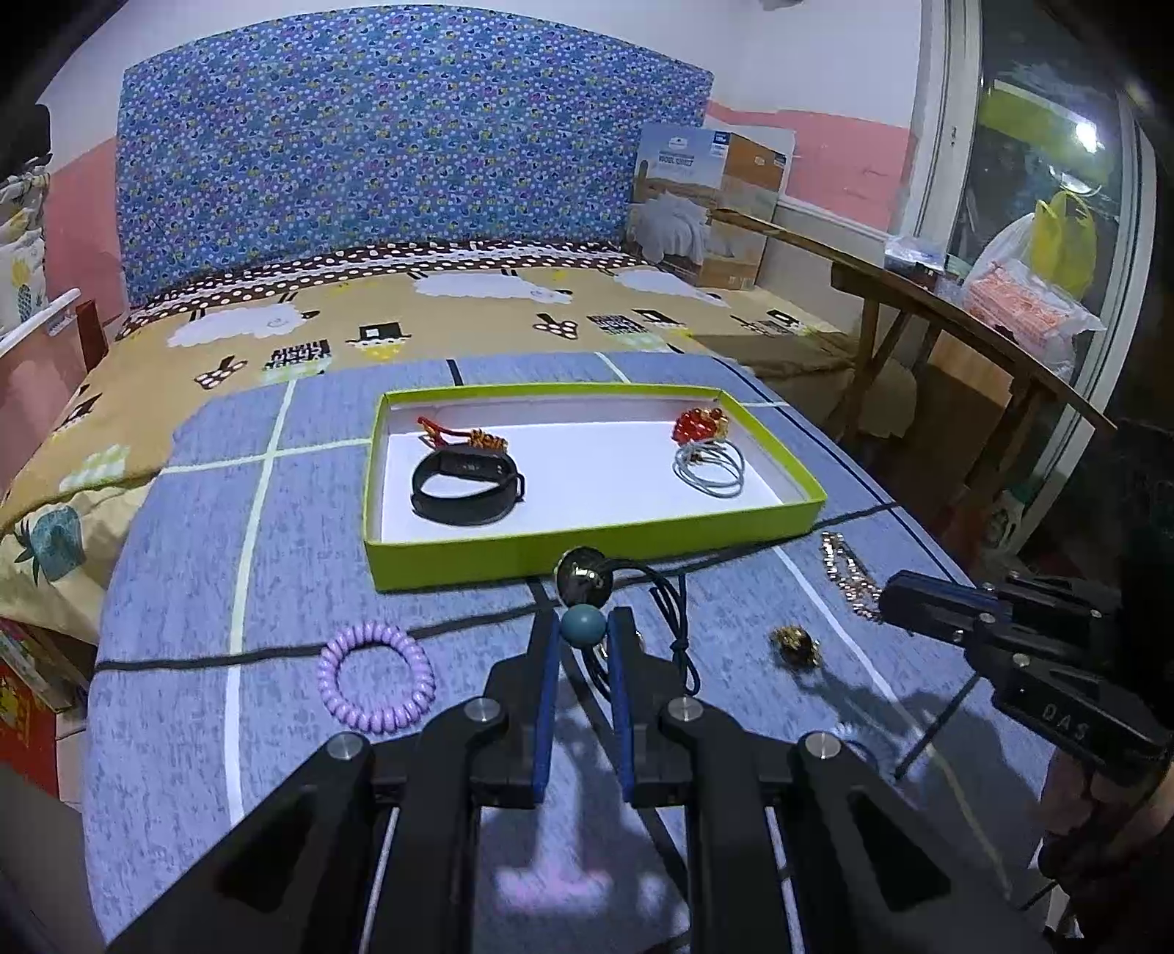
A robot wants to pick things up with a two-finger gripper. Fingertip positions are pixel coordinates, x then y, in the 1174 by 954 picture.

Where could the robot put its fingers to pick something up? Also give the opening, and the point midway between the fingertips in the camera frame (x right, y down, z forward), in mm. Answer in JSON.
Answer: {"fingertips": [[398, 483], [541, 495]], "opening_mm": 88, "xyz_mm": [-67, -9, 265]}

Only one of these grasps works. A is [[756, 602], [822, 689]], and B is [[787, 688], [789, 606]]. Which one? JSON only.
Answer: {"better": "B", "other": "slips"}

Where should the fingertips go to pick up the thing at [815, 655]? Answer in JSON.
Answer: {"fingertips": [[781, 692], [794, 604]]}

